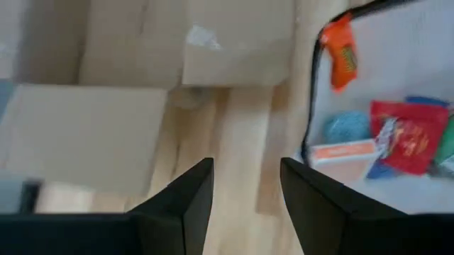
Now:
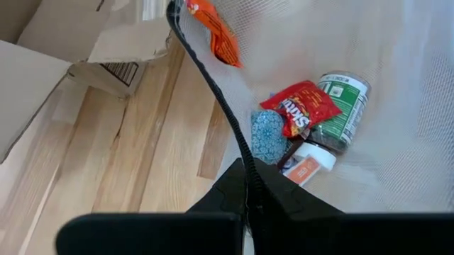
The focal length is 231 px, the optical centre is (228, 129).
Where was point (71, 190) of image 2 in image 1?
hidden
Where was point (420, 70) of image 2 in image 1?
out of view
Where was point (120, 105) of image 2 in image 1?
[172, 143]
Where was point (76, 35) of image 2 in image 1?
[120, 72]
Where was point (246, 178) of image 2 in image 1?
on the gripper
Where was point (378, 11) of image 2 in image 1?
[444, 27]
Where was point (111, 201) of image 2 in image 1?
hidden
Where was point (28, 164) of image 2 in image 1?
[97, 201]
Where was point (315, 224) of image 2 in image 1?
on the gripper
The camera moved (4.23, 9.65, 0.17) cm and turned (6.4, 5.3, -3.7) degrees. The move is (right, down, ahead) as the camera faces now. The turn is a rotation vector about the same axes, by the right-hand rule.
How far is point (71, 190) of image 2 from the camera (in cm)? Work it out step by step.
Match in image 1: hidden, so can't triangulate
Depth ≈ 34.0 cm
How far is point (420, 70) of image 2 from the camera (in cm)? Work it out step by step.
Match in image 1: out of view, so can't triangulate
Depth ≈ 31.9 cm
